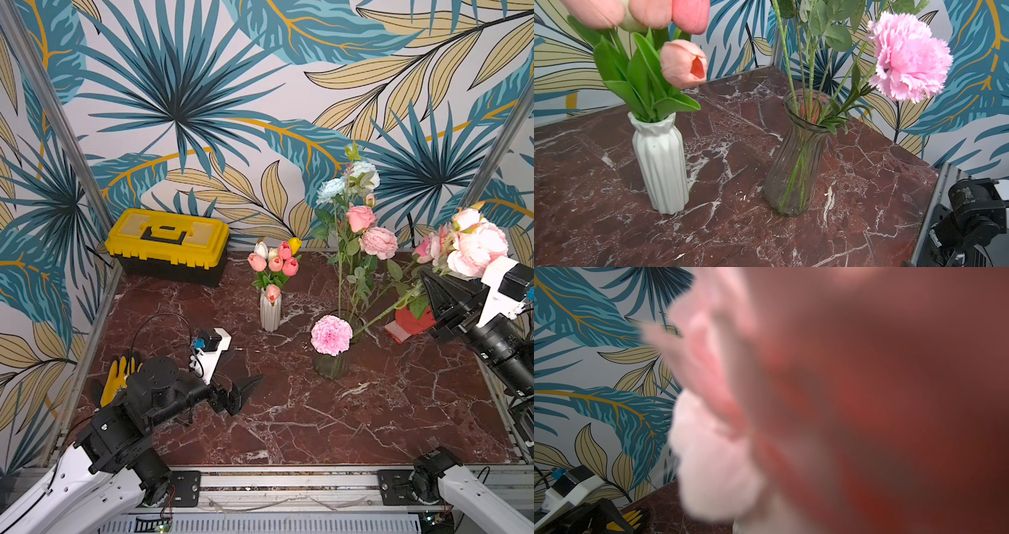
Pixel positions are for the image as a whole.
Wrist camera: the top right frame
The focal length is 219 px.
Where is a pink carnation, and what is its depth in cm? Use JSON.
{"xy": [909, 57], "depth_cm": 16.0}
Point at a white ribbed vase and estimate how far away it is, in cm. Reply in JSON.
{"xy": [660, 168], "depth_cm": 31.0}
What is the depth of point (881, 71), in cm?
16.3
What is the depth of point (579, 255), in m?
0.314
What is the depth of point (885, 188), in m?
0.556
